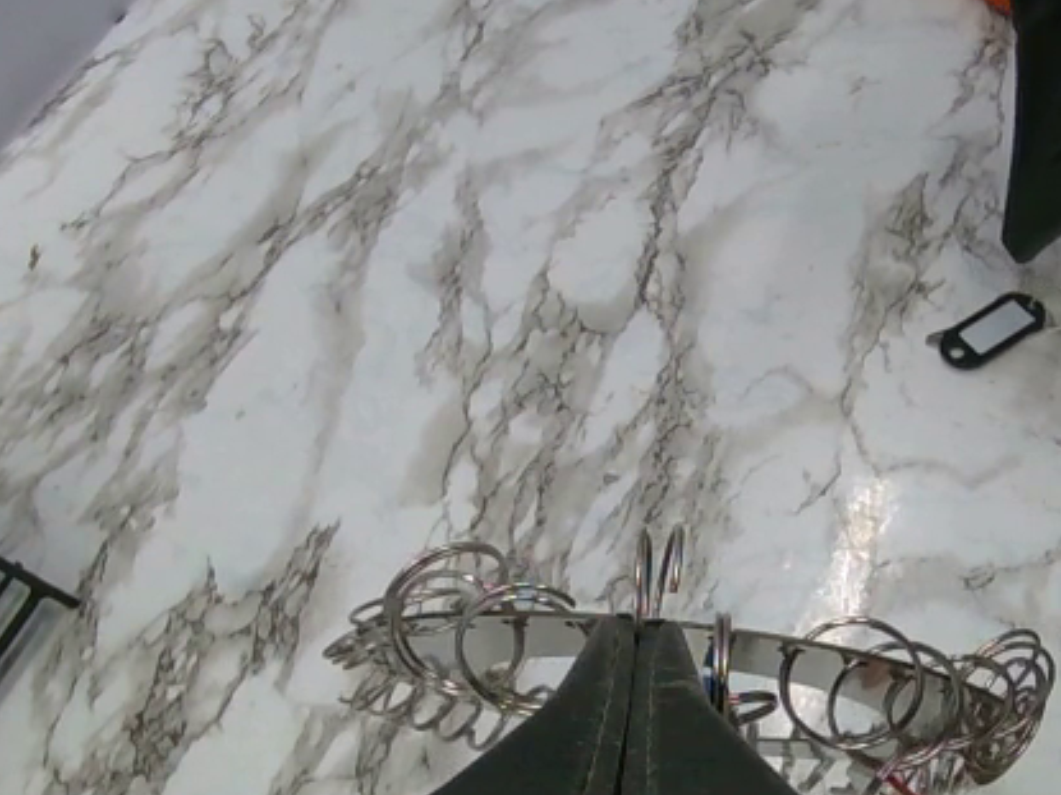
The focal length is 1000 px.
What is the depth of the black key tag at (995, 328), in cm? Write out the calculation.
Physical span ≈ 4.8 cm
Edge pixels: (944, 358), (1040, 303)
Span in the image = √((1040 - 944)² + (358 - 303)²) = 111 px
Distance from the camera = focal length · physical span / span in the image = 1000 · 4.8 / 111 = 43.2 cm
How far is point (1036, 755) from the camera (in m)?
0.344
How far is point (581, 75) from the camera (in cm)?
52.5
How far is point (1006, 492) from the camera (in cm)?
38.8
